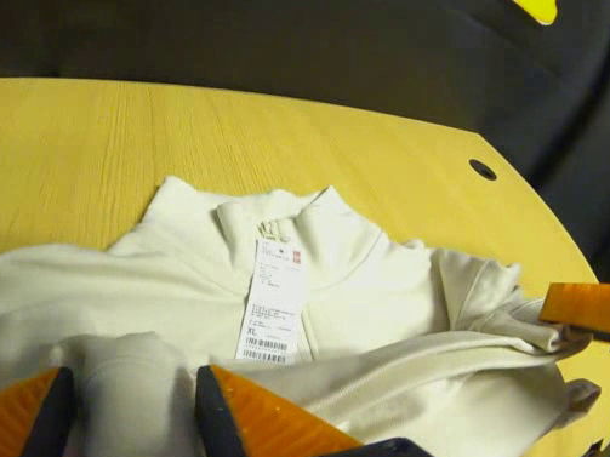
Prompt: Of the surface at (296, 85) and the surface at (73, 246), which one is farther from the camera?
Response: The surface at (296, 85)

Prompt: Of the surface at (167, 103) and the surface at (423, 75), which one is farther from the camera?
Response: The surface at (423, 75)

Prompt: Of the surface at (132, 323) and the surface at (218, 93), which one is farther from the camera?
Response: The surface at (218, 93)

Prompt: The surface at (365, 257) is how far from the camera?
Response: 330 millimeters

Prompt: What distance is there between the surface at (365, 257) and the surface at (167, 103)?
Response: 292 millimeters

